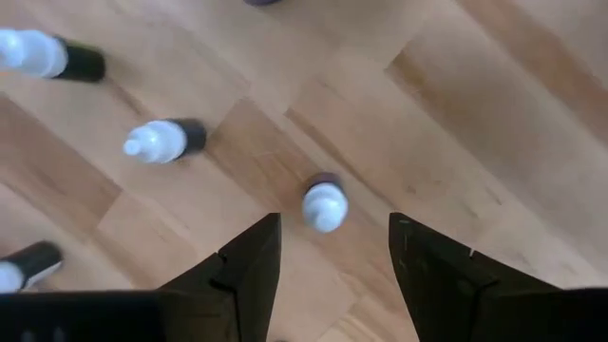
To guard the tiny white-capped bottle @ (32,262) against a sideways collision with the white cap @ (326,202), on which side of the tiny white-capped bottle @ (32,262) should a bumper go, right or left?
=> Right.
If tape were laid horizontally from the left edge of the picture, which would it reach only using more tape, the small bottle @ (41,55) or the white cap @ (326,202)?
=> The white cap.
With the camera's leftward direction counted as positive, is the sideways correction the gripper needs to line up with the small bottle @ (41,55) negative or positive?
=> Positive.
